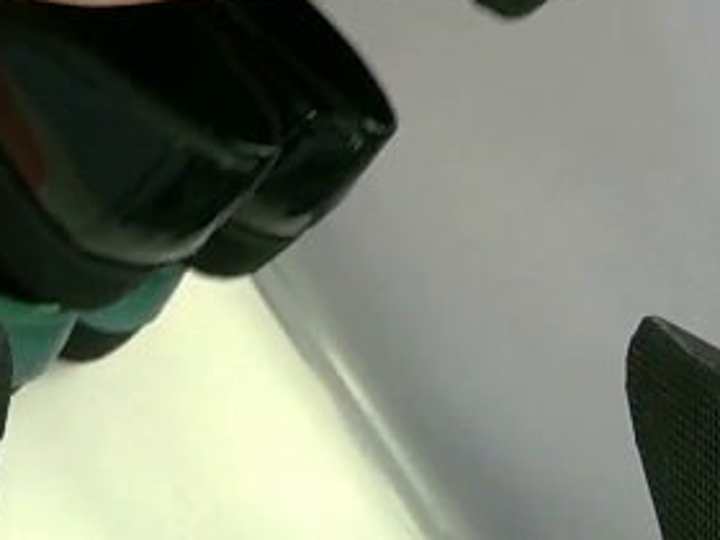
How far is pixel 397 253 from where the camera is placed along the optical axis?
80.0 cm

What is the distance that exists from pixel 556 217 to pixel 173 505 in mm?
331

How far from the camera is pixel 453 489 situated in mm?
816

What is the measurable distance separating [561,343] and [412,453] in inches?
5.78

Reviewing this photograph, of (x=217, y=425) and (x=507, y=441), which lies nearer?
(x=217, y=425)

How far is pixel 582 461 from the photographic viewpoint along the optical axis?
789mm

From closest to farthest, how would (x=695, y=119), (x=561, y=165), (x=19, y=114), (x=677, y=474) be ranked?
(x=677, y=474)
(x=19, y=114)
(x=695, y=119)
(x=561, y=165)

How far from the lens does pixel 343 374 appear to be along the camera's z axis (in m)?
0.781

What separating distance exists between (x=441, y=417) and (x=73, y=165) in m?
0.531

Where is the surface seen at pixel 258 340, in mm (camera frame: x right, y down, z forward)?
(-73, 50, 723)

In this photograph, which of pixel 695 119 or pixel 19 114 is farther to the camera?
pixel 695 119

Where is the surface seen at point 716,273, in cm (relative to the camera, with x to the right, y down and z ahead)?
(24.0, 0.2, 68.7)

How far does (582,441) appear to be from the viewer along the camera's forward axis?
0.782 meters

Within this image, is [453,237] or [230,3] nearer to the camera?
[230,3]

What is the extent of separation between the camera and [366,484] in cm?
73.9

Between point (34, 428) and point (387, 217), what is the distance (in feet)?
1.089

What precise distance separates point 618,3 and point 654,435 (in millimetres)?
565

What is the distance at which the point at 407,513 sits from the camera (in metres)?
0.755

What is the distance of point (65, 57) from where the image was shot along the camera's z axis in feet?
1.068

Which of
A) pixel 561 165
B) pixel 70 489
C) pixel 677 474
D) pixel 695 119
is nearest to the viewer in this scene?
pixel 677 474

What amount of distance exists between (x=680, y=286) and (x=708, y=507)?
0.607m

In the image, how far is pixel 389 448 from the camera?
0.784 metres

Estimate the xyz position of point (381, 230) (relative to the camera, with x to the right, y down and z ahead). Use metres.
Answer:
(0.017, -0.032, 0.799)
